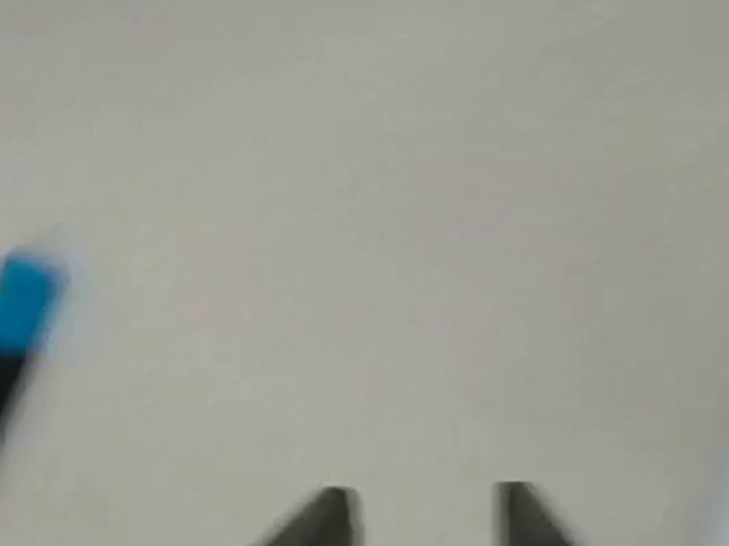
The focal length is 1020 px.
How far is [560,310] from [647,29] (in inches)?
3.16

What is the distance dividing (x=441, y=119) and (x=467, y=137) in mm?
11

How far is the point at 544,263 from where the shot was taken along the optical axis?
0.926 ft

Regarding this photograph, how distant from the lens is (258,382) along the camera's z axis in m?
0.33

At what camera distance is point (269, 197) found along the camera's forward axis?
341 mm

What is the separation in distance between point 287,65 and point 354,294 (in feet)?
0.28

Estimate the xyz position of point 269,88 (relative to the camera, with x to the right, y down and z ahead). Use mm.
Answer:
(-31, -61, 351)

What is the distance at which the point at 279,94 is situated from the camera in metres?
0.35

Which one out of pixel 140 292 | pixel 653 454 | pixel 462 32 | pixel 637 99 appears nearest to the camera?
pixel 653 454

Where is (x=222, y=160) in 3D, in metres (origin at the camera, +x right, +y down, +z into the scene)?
(-0.047, -0.037, 0.356)

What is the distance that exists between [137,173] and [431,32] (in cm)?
12.3

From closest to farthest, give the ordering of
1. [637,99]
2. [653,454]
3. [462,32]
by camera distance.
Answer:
1. [653,454]
2. [637,99]
3. [462,32]

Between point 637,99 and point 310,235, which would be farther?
point 310,235

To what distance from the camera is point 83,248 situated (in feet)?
1.26

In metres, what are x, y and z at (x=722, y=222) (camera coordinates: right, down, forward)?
(0.092, -0.013, 0.257)

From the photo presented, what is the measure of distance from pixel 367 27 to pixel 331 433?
0.424 ft

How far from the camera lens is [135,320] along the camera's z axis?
363 millimetres

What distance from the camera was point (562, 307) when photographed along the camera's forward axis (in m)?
0.28

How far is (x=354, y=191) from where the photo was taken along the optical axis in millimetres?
323

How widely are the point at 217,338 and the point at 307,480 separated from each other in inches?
2.37

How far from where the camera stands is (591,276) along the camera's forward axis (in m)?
0.27

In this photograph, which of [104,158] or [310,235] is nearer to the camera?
[310,235]

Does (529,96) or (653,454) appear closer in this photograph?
(653,454)
